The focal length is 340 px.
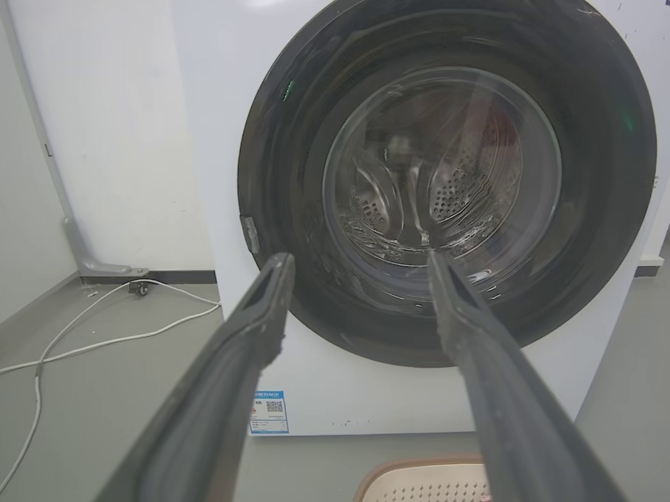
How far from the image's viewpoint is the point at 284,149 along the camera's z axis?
0.392m

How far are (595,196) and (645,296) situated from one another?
0.946 meters

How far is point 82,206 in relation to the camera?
112.0cm

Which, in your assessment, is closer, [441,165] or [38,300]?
[441,165]

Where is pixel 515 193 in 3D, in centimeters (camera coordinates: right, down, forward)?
(25.8, -8.3, 46.8)

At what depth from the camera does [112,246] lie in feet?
3.877

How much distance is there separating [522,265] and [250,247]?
1.195 ft

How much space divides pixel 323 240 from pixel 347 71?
0.682ft

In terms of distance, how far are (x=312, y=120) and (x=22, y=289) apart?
41.95 inches

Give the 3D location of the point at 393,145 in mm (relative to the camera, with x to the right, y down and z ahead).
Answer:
(76, -140, 444)

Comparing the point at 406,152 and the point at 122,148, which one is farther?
the point at 122,148

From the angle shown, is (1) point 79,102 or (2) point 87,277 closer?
(1) point 79,102

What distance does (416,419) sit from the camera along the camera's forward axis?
2.028ft

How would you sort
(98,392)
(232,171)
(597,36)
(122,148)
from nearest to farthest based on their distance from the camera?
(597,36) < (232,171) < (98,392) < (122,148)

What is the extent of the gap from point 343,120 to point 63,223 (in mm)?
1114

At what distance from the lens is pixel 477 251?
1.673 ft

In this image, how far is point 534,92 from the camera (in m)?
0.353

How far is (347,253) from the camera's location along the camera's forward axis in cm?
49.7

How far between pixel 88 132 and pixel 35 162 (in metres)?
0.169

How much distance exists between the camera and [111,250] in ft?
3.902

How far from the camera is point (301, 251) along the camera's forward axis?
0.445 m

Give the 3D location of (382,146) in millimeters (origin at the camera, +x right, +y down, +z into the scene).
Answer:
(62, -138, 444)

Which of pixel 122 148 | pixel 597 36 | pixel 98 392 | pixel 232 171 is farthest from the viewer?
pixel 122 148
